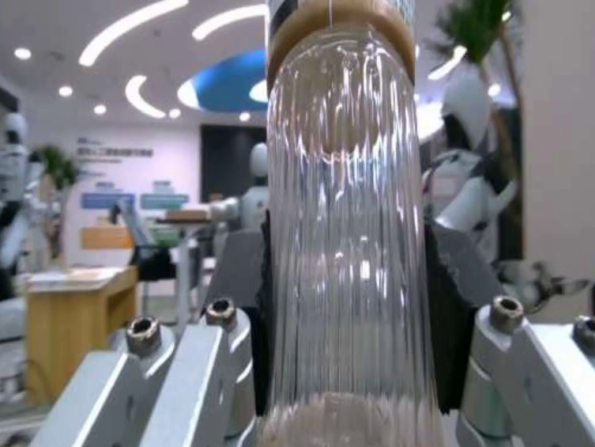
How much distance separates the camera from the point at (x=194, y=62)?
approximately 531.8 centimetres
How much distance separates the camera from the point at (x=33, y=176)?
approximately 301.4 centimetres
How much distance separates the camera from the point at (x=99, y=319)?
approximately 185.1 centimetres
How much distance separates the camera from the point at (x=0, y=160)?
approximately 294.1 centimetres
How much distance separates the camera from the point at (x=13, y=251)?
approximately 285.2 centimetres
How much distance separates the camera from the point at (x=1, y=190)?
approximately 294.2 centimetres
